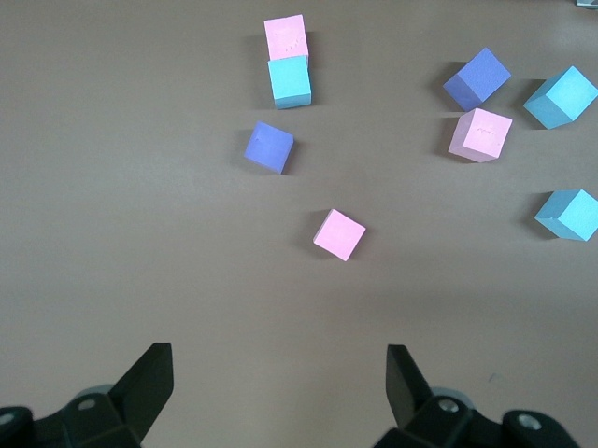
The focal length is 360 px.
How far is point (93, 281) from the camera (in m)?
0.636
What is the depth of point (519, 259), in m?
0.634
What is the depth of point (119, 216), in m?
0.630
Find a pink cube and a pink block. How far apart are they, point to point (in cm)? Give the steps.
Pink cube: at (285, 33), depth ≈ 55.7 cm
Pink block: at (482, 130), depth ≈ 56.1 cm
Offset in the image plane ≈ 34.2 cm
Depth offset = 56.1 − 55.7 = 0.4 cm
Distance = √(offset in the image plane² + depth offset²) = √(34.2² + 0.4²) = 34.2 cm
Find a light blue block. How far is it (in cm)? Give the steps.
Position in the image: (290, 75)
Opposite edges: (287, 58), (294, 106)
Apparent size = √((294 − 287)² + (106 − 58)²) = 49 px
True size ≈ 7.4 cm
Distance from the camera = focal length × true size ÷ apparent size = 360 × 7.4 ÷ 49 = 54.4 cm
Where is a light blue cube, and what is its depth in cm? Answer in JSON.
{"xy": [565, 95], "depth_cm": 55.9}
